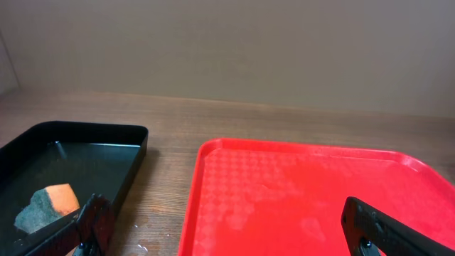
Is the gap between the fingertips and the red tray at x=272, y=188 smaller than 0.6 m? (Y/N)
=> Y.
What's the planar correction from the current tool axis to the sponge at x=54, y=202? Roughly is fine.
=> Left: 0.18 m / down: 0.10 m.
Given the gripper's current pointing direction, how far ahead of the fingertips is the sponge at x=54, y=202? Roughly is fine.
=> 0.11 m.
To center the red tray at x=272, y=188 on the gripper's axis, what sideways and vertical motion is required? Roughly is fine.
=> Right: 0.07 m / down: 0.16 m.
